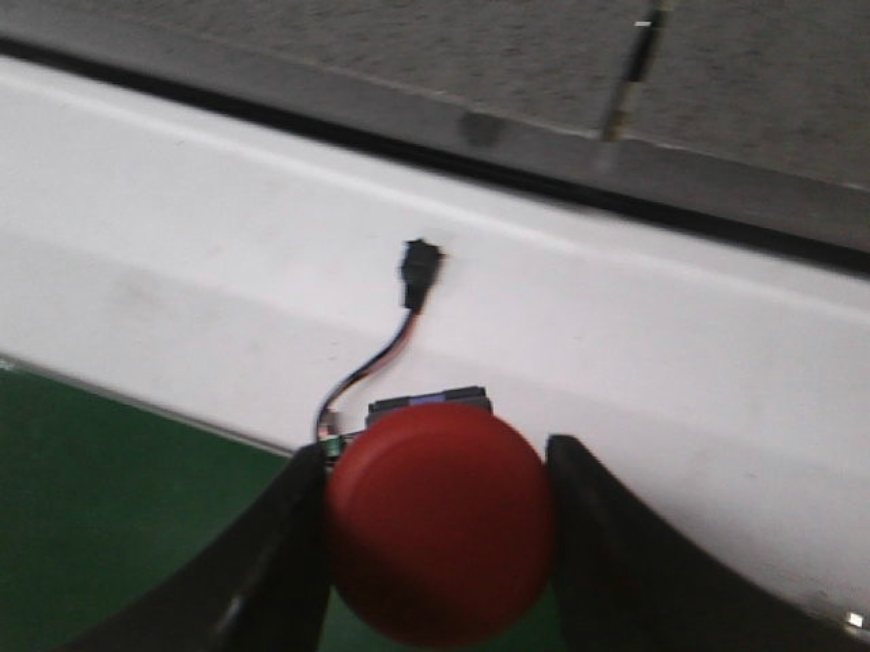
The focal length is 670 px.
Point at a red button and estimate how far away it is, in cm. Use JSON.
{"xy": [442, 530], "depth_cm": 9.7}
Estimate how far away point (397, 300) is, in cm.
38.3
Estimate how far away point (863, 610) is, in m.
0.305
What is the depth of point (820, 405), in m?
0.335
